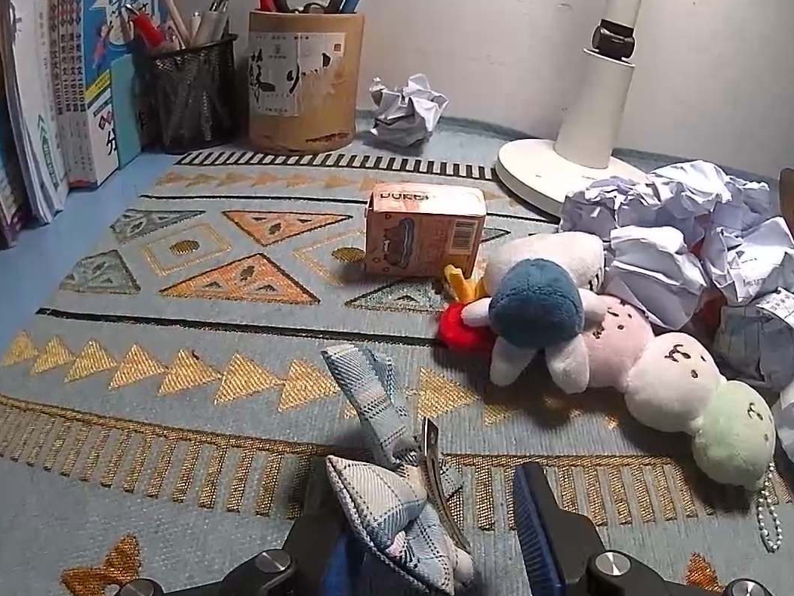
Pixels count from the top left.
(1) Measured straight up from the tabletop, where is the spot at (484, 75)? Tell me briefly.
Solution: Relative to the tabletop, the height of the spot at (484, 75) is 6.6 cm.
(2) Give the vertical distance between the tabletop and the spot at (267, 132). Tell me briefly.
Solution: The spot at (267, 132) is 2.0 cm above the tabletop.
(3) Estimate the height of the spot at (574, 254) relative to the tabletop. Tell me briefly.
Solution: Measured up from the tabletop, the spot at (574, 254) is at 4.4 cm.
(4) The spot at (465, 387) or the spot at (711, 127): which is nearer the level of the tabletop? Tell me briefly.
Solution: The one that's lower is the spot at (465, 387).
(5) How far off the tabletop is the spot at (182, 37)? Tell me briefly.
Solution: Relative to the tabletop, the height of the spot at (182, 37) is 10.7 cm.
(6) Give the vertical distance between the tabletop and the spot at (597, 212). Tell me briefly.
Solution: Relative to the tabletop, the height of the spot at (597, 212) is 3.9 cm.
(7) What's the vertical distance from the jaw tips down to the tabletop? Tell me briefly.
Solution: The tool tip's height over the tabletop is 2.7 cm.
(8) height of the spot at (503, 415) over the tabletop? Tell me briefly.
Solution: The spot at (503, 415) is 0.0 cm above the tabletop.
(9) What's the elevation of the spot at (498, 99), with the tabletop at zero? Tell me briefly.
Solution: Relative to the tabletop, the height of the spot at (498, 99) is 4.4 cm.
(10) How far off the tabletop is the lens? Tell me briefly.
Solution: The lens's height over the tabletop is 14.3 cm.
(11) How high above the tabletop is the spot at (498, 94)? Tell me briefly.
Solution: The spot at (498, 94) is 4.9 cm above the tabletop.
